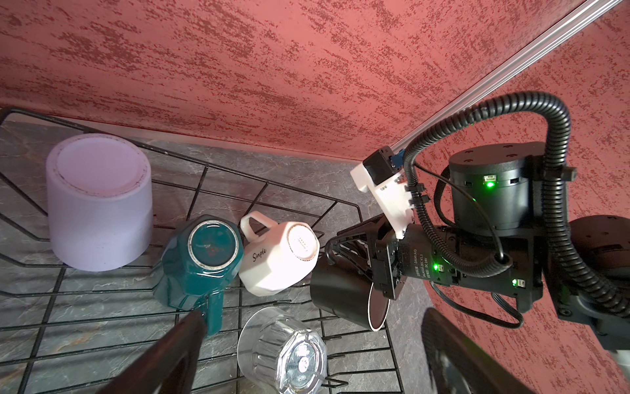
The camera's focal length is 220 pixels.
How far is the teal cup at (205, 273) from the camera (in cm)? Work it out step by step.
True span ≈ 6.9 cm
Edge pixels: (160, 259), (231, 282)
Span in pixels = √((231 - 160)² + (282 - 259)²) = 75 px
Depth = focal length · true span / span in pixels = 220 · 6.9 / 75 = 20.2 cm
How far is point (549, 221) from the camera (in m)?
0.16
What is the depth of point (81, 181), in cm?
16.3
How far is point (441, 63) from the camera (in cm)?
47.9
